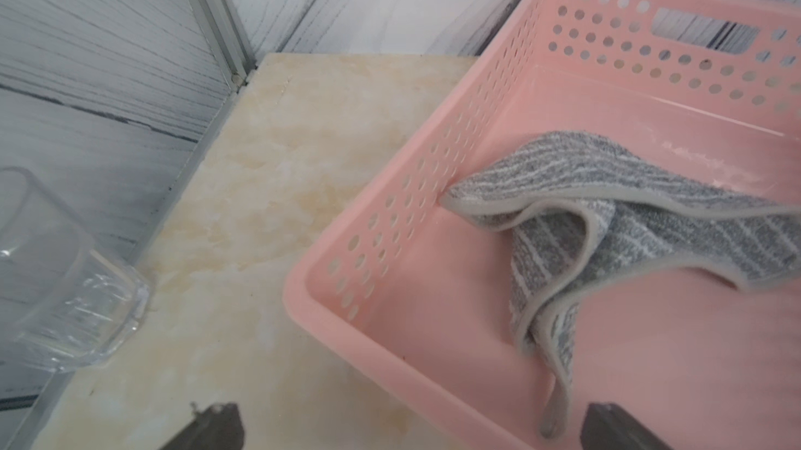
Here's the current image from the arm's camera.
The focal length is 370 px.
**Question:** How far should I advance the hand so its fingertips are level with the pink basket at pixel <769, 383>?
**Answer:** Around 6.2 cm forward.

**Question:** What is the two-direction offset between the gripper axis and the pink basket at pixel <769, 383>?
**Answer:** It's 19.0 cm right and 7.6 cm down.

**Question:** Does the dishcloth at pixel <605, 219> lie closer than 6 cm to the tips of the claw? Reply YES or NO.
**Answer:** NO

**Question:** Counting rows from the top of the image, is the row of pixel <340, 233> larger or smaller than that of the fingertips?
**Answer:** The row number is smaller for pixel <340, 233>.

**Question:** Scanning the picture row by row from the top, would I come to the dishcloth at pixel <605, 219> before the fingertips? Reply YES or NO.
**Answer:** YES.

